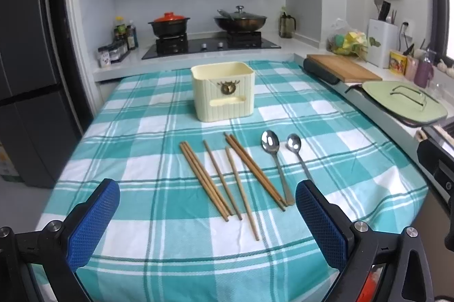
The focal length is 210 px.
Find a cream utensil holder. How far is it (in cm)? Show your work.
Location: (222, 86)
Edge pixels: (193, 94), (254, 88)
Size in the image = sqrt((254 - 193)^2 + (94 - 88)^2) = 61 px
Real size: about 15.9 cm
Distance = focal length * real size / size in the image = 210 * 15.9 / 61 = 54.7 cm
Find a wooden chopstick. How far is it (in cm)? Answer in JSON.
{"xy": [205, 142], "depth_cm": 49.5}
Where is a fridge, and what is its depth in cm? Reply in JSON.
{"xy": [49, 117], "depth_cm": 95.5}
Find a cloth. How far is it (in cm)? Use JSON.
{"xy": [167, 251], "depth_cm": 26.5}
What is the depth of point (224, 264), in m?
0.24
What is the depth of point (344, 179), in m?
0.35
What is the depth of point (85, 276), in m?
0.21
